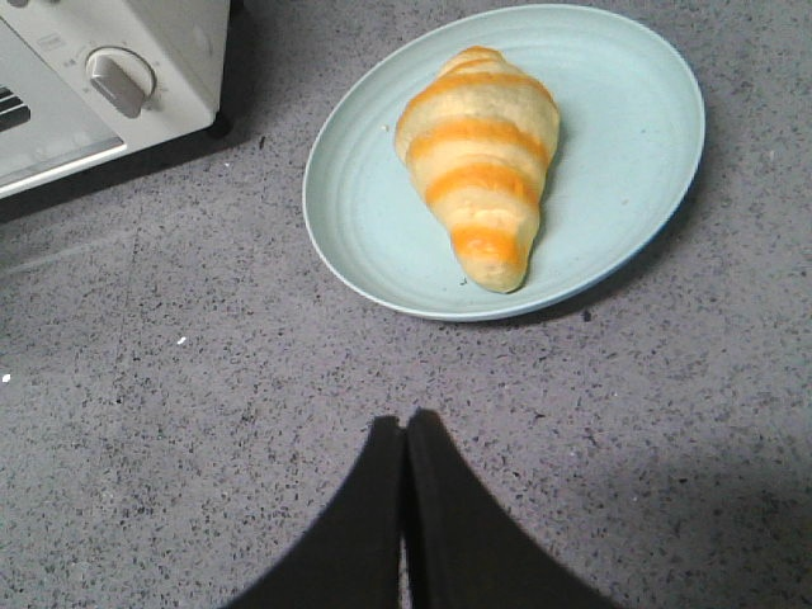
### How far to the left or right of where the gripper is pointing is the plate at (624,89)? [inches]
Right 4.5 in.

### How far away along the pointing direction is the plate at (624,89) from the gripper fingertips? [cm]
~23.9 cm.

